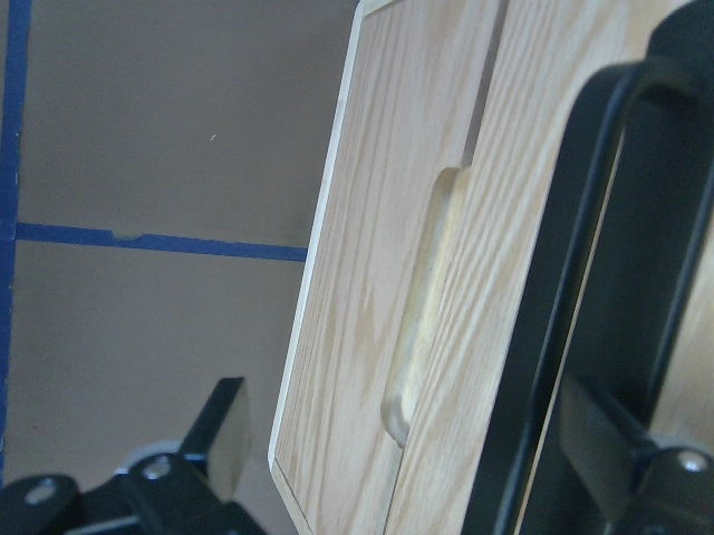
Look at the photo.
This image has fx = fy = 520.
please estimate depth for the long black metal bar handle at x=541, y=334 about 5 inches
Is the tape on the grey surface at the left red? No, the tape on the grey surface is blue.
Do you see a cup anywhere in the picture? No, there isn't one.
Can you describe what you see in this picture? I see a light wooden panel with a rounded recess cut into it and a long black handle on the right, next to a grey surface marked with blue tape, with dark gripper fingers at the bottom.
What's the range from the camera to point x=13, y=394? about 12 inches
